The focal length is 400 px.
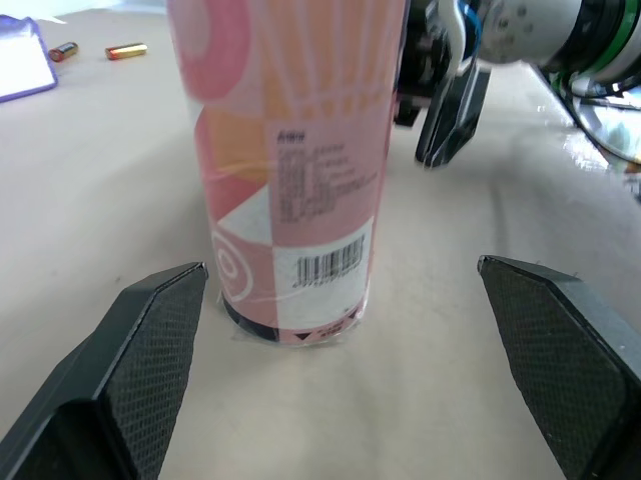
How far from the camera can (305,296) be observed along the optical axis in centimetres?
13.5

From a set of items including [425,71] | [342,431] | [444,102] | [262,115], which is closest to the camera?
[262,115]

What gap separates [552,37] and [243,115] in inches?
10.35

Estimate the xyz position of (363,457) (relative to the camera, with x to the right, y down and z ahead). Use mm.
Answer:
(13, 66, 119)

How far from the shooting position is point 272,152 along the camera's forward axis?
0.100 metres

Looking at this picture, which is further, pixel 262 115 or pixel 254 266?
pixel 254 266

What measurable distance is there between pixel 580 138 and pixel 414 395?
27.6 centimetres

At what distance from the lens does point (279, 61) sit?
8.7 centimetres

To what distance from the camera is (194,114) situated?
10.5 cm

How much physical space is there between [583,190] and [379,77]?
0.684 feet

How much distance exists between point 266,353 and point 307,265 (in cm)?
4.4

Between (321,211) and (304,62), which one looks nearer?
(304,62)

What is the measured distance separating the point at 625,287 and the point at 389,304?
0.367 feet

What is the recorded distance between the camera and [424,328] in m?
0.158

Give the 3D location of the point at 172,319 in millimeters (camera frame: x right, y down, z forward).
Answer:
(-30, 16, 80)

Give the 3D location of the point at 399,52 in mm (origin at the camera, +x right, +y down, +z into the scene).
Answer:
(23, -54, 114)

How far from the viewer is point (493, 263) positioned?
0.315ft

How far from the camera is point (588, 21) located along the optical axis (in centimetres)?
25.5

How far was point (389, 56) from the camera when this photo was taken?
9.8 centimetres

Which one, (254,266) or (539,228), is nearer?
(254,266)

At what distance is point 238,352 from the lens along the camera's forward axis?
148 millimetres

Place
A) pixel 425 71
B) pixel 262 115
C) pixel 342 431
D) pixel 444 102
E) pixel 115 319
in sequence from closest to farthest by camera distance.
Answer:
1. pixel 115 319
2. pixel 262 115
3. pixel 342 431
4. pixel 444 102
5. pixel 425 71

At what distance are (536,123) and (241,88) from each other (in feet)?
1.028
